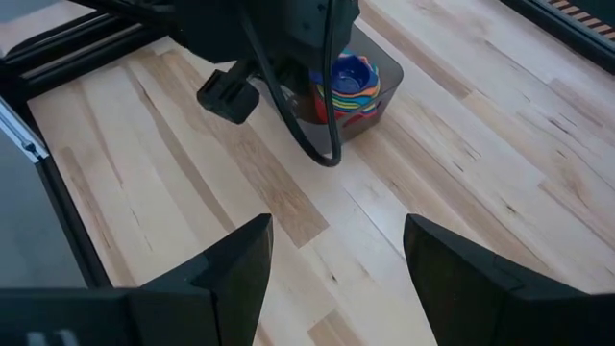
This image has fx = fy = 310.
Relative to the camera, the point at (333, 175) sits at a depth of 16 inches.
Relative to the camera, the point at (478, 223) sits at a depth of 15 inches.
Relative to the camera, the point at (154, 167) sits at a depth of 16 inches.
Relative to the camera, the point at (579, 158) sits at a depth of 16 inches.
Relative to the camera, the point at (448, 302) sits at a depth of 3 inches.
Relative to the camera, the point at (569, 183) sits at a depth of 16 inches.
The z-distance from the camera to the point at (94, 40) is 19 inches.
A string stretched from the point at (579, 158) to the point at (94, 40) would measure 28 inches.
